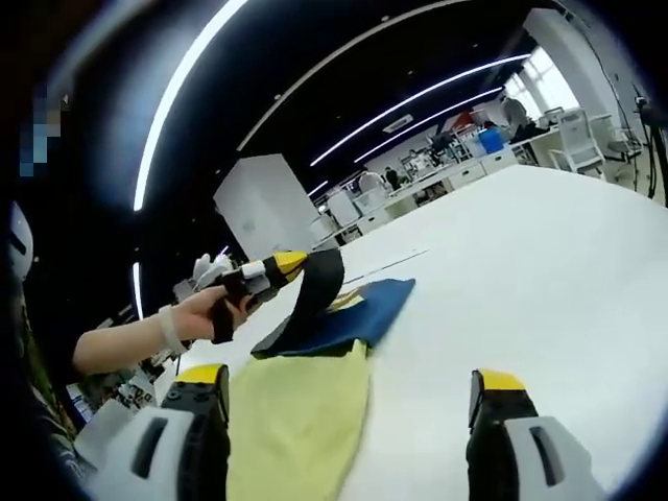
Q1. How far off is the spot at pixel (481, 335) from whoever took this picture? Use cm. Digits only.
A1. 17

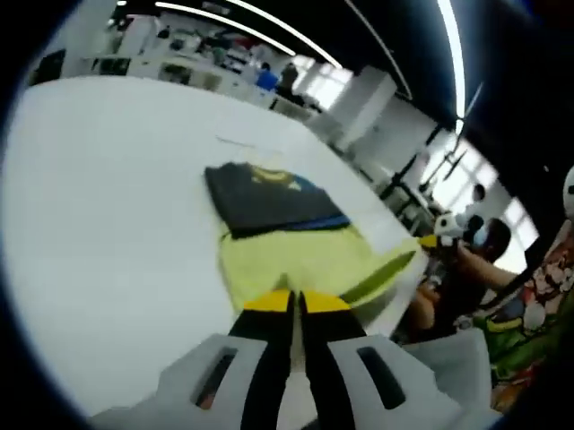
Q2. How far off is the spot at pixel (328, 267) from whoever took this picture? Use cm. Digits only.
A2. 32

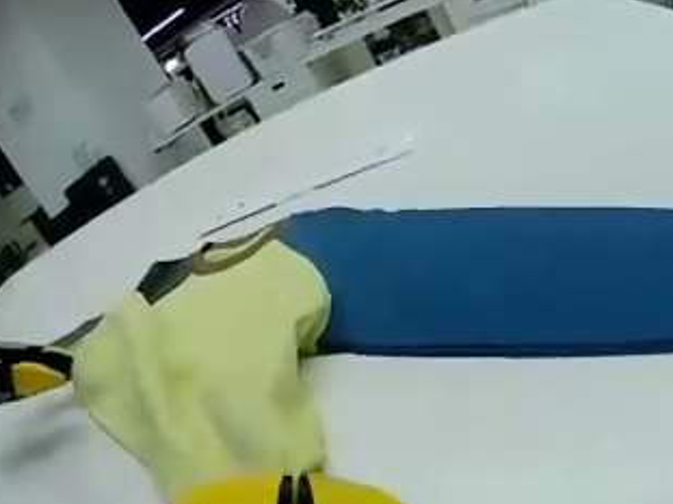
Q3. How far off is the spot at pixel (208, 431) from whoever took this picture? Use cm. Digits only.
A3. 21

